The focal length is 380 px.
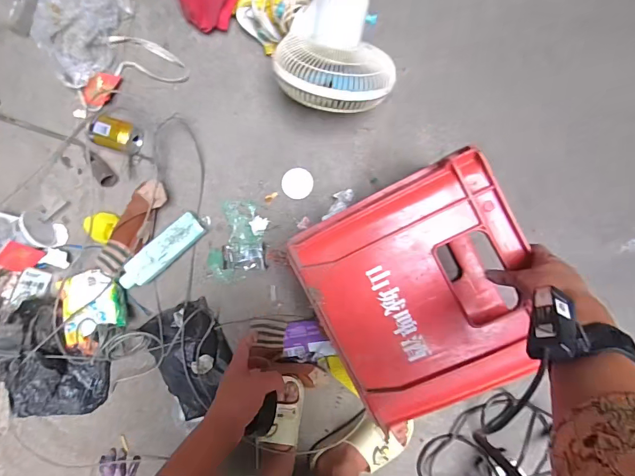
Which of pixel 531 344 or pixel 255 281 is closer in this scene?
pixel 531 344

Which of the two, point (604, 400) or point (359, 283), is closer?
point (604, 400)

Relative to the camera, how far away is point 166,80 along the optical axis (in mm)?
753

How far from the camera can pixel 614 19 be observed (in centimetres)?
71.7

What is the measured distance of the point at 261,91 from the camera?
76.1 centimetres

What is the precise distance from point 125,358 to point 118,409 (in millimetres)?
125

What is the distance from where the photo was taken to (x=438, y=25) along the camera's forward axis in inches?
29.16

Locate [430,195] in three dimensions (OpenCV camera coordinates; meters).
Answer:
(0.152, -0.059, 0.532)

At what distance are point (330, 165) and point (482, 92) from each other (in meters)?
0.32

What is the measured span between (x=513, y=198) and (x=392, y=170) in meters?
0.22

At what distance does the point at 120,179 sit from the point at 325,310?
1.782 ft

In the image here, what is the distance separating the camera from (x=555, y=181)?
72.6 cm

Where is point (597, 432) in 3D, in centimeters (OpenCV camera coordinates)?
(18.7, 13.2, 27.5)

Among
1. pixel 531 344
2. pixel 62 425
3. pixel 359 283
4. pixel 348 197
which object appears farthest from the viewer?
pixel 62 425

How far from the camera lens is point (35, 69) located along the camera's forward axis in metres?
0.78

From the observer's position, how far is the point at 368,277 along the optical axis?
54.1 centimetres

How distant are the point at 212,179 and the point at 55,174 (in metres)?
0.38

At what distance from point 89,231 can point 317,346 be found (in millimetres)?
542

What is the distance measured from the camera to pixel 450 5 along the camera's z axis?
72.8 cm

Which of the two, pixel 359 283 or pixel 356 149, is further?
pixel 356 149

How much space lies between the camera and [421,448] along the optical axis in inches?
31.19

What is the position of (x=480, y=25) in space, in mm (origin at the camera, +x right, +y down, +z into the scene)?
(301, -398, 736)

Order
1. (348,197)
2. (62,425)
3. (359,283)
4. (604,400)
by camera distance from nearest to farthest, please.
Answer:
(604,400) → (359,283) → (348,197) → (62,425)
